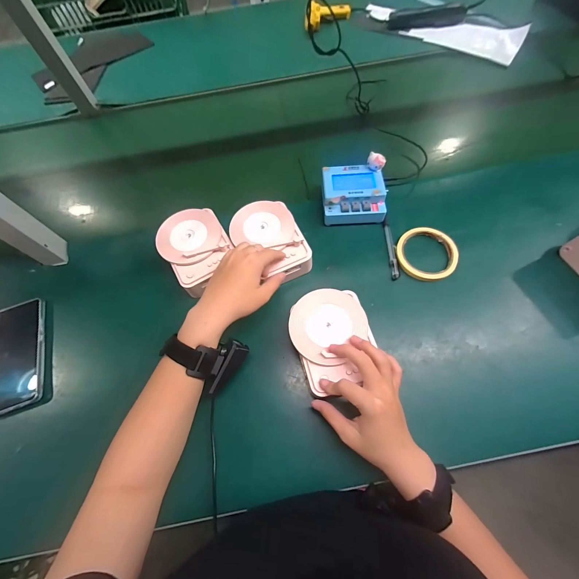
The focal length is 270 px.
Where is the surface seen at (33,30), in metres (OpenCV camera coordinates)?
(-0.497, -0.504, 0.530)

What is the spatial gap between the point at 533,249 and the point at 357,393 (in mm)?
395

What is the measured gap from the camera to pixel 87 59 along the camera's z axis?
760mm

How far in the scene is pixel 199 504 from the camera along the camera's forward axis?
0.317 metres

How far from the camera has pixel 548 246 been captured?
43.5 centimetres

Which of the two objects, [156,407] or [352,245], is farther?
[352,245]

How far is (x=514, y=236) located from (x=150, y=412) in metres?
0.589

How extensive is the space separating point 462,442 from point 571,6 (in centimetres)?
110.7

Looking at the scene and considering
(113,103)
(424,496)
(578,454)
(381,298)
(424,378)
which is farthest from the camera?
(578,454)

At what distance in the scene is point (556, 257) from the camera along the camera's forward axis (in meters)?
0.429

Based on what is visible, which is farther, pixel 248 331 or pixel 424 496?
pixel 248 331

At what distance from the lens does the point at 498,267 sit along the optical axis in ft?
1.457

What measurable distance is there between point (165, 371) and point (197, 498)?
0.510ft

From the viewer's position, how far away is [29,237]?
0.423 metres

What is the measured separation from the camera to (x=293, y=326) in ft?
1.188

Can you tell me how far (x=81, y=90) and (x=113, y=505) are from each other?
82.5 cm

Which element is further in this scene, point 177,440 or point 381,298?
point 381,298

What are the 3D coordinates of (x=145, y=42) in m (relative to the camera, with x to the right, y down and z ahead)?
(-0.432, -0.739, 0.818)

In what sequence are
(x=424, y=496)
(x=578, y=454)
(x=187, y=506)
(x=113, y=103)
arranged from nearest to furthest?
(x=424, y=496) → (x=187, y=506) → (x=113, y=103) → (x=578, y=454)

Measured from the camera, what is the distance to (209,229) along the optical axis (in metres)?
0.434

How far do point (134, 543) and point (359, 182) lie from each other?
1.754ft

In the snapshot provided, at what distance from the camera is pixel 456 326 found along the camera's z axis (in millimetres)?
397

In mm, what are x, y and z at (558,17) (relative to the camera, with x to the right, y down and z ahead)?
(696, -703, 706)
